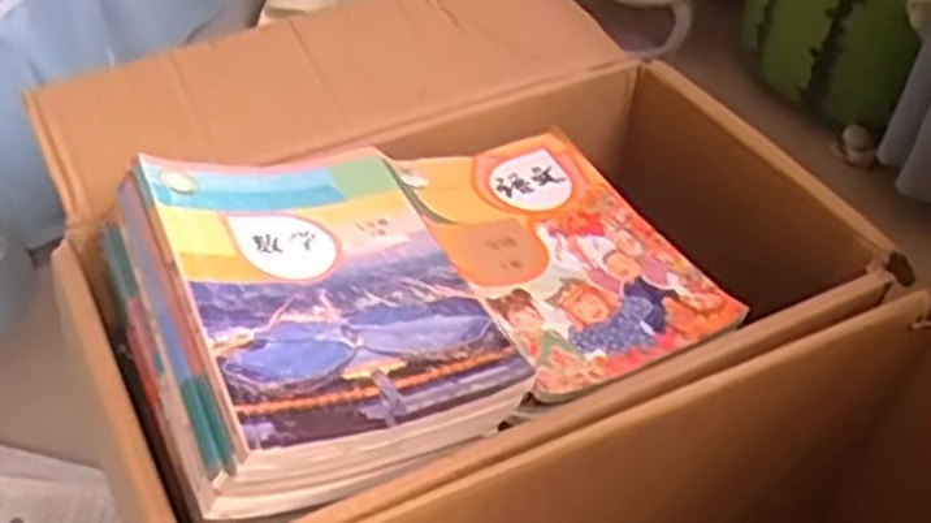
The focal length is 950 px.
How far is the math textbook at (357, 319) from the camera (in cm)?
63.0
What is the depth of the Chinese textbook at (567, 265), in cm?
72.6
